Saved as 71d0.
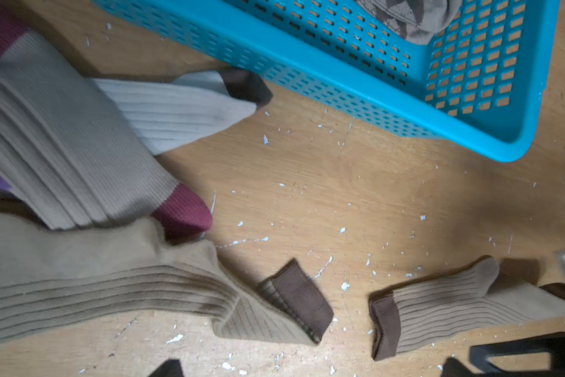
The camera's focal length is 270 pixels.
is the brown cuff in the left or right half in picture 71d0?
Right

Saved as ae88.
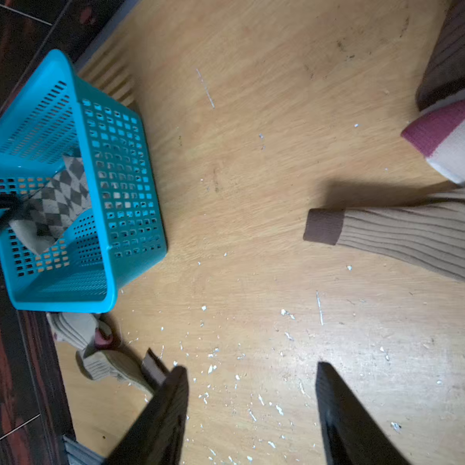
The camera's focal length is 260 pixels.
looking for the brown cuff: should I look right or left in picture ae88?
Right

